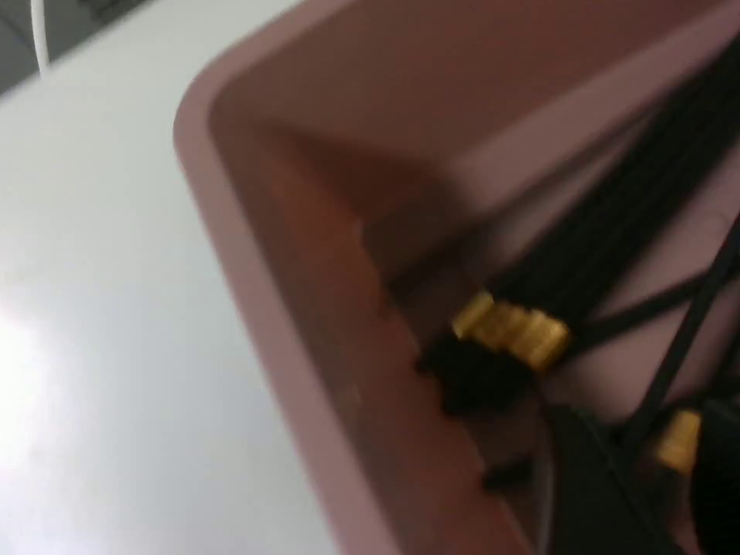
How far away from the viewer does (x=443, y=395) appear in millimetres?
275

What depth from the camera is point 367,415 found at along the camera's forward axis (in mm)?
205

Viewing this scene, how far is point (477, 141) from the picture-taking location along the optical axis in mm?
320

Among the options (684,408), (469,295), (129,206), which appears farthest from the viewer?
(129,206)

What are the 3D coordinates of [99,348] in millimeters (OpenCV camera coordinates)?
(-134, 35, 345)

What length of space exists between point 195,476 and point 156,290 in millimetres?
100

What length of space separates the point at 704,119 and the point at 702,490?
0.732ft

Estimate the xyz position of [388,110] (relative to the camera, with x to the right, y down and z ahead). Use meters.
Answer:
(0.007, -0.069, 0.291)

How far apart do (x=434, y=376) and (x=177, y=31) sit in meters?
0.290

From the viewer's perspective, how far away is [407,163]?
31.5cm

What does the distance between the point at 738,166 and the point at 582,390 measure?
11.2 cm

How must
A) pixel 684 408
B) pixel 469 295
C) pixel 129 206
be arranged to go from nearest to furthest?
pixel 684 408, pixel 469 295, pixel 129 206

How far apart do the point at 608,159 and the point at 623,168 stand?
12mm

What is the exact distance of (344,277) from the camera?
0.271 meters

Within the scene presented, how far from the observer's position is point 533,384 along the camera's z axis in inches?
10.69

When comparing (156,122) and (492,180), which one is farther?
(156,122)

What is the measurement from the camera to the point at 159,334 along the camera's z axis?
13.29 inches

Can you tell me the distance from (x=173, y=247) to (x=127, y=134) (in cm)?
9.4

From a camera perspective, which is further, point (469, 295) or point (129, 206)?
point (129, 206)

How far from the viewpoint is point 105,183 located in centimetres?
39.7

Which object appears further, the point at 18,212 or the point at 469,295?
the point at 18,212

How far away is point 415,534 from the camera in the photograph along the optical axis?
18.3cm

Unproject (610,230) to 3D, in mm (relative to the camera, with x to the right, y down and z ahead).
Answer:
(96, -19, 283)
